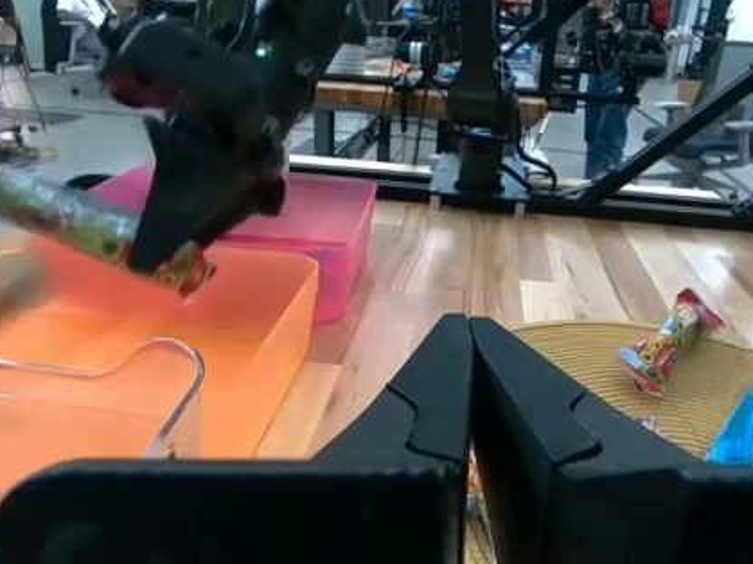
The remaining forward travel before the fingers are even with the orange bin @ 115,349 is 26.5 cm.
From the hand's current position, the orange bin @ 115,349 is to the left.
